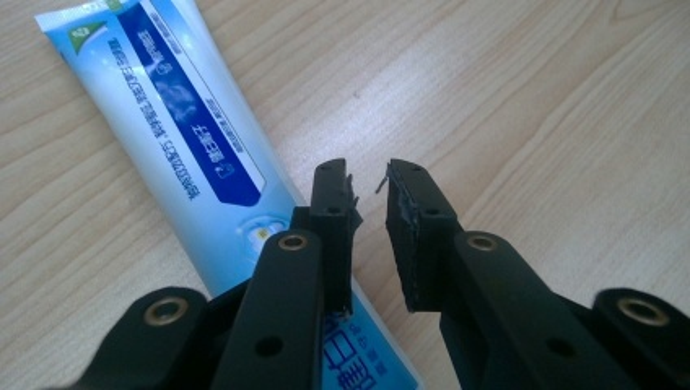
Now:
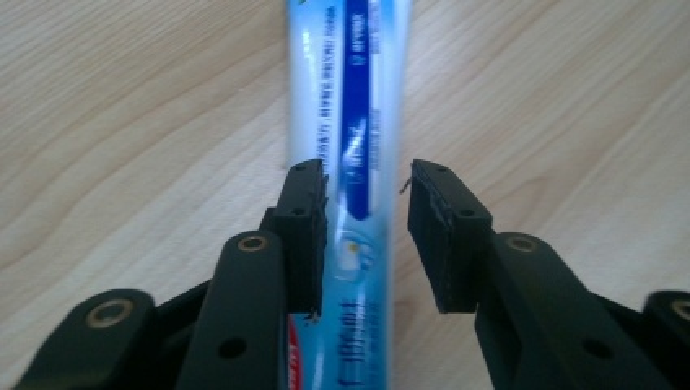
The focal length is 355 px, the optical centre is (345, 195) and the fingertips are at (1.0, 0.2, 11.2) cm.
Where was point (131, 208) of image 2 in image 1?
out of view
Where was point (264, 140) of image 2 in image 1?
[95, 183]
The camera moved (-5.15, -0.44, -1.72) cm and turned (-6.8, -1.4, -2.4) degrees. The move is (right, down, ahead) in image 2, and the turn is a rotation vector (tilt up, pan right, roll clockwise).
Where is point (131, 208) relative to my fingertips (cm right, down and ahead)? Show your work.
Same point in image 1: out of view, so can't triangulate
Estimated depth ~ 14.1 cm
Right of the camera = (x - centre x) * depth / focal length = (131 - 345) * 14.1 / 355 = -8.5 cm
Down from the camera = (y - centre y) * depth / focal length = (208 - 195) * 14.1 / 355 = 0.5 cm
From the fingertips = (right, down, depth) - fingertips = (-8.5, 0.5, 14.1) - (1.0, 0.2, 11.2) = (-9.5, 0.3, 2.9) cm
Is that point where the fingertips would close? no
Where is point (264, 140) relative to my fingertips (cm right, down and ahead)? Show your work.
Same point in image 1: (95, 183)
Lens distortion: small
With the camera's turn undone = (95, 183) rotated by (6.8, 1.4, 2.4) degrees = (106, 131)
Disparity in x = 106 - 264 = -158 px
Pixels from centre = 106 - 345 = -239 px
Depth = (focal length * move right - pixels from centre * move ahead) / disparity = (355 * (-5.15) - (-239) * (-1.72)) / (-158) = (-1828.25 - 411.08) / (-158) = -2239.33 / (-158) = 14.2 cm
Right of the camera = (x - centre x) * depth / focal length = (264 - 345) * 14.2 / 355 = -3.2 cm
Down from the camera = (y - centre y) * depth / focal length = (140 - 195) * 14.2 / 355 = -2.2 cm
From the fingertips = (right, down, depth) - fingertips = (-3.2, -2.2, 14.2) - (1.0, 0.2, 11.2) = (-4.2, -2.4, 3.0) cm
Is that point where the fingertips would close? no
